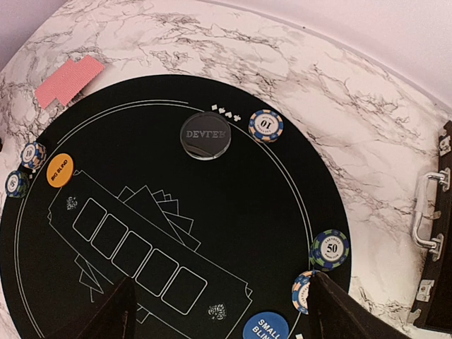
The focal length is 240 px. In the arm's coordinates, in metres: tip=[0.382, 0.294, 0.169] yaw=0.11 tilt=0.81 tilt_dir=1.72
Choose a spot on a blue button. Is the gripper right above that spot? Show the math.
Blue button: pixel (265, 325)
Spot straight below the gripper: (228, 270)
Gap right in the image ≈ 0.038 m
Gap up in the image ≈ -0.062 m
Image right, in the arm's axes = (cos(yaw), sin(yaw)) = (cos(0.11), sin(0.11)) = (0.994, 0.110)
Image up, in the arm's axes = (-sin(yaw), cos(yaw)) = (-0.110, 0.994)
Move = gap right × image right + gap up × image up = 0.038 × (0.994, 0.110) + (-0.062) × (-0.110, 0.994) = (0.045, -0.057) m
Goal = tip + move = (0.382, 0.294) + (0.045, -0.057) = (0.427, 0.237) m
Length of the move = √(0.045² + (-0.057)²) = 0.073 m
Lined up (within 0.02 m)? 0.073 ≥ 0.02, so no
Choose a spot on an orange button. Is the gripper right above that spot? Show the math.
Orange button: pixel (60, 169)
Spot straight below the gripper: (228, 270)
Gap right in the image ≈ -0.225 m
Gap up in the image ≈ 0.115 m
Image right, in the arm's axes = (cos(yaw), sin(yaw)) = (cos(0.11), sin(0.11)) = (0.994, 0.110)
Image up, in the arm's axes = (-sin(yaw), cos(yaw)) = (-0.110, 0.994)
Move = gap right × image right + gap up × image up = -0.225 × (0.994, 0.110) + 0.115 × (-0.110, 0.994) = (-0.236, 0.090) m
Goal = tip + move = (0.382, 0.294) + (-0.236, 0.090) = (0.146, 0.384) m
Length of the move = √((-0.236)² + 0.090²) = 0.253 m
Lined up (within 0.02 m)? 0.253 ≥ 0.02, so no
